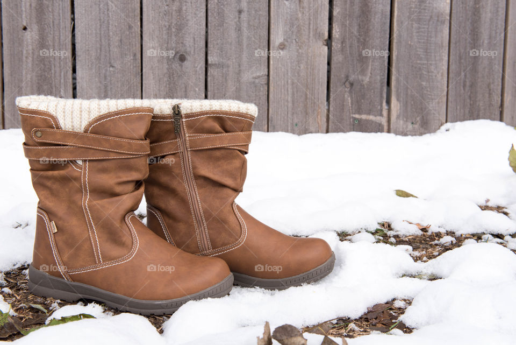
Tell me the distance from the viewpoint to the boot zipper. Roughly 0.822 metres.
Give the 3D distance separating the gray rubber sole seen at (112, 298) and the brown leather boot seen at (104, 211). Roughly 0.112 metres.
Judge whether the gray rubber sole seen at (112, 298) lies more than 1 metre away from the camera. No.
Looking at this photo, what's the depth of the pair of brown boots? Roughly 0.832 metres.
Estimate the true distance between the pair of brown boots seen at (176, 199) and point (39, 126). Roughly 0.205 metres.
distance from camera to the brown leather boot seen at (104, 211)? Roughly 0.762 metres.
Point (109, 118) — depth? Roughly 0.750 metres.
